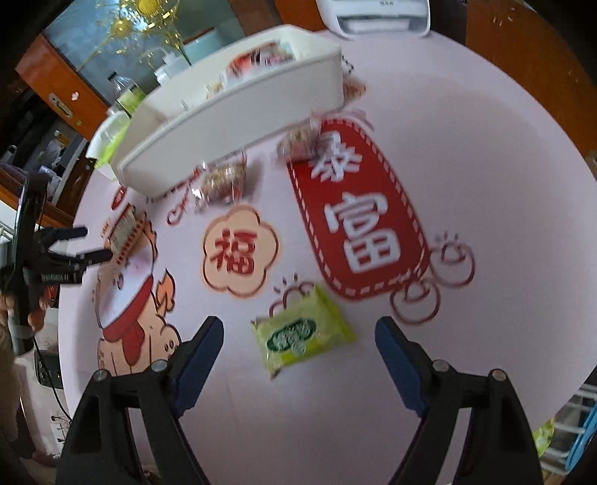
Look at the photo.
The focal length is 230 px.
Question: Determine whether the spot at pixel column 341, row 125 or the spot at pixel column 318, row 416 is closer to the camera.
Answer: The spot at pixel column 318, row 416.

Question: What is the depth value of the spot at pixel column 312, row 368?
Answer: 15.1 centimetres.

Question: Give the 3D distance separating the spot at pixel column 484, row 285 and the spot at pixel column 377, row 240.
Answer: 9.9 centimetres.

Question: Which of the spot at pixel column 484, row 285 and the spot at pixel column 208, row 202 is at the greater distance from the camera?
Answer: The spot at pixel column 208, row 202.

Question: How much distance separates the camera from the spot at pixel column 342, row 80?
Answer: 19.5 centimetres.

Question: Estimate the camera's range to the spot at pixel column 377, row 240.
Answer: 17.2 centimetres.

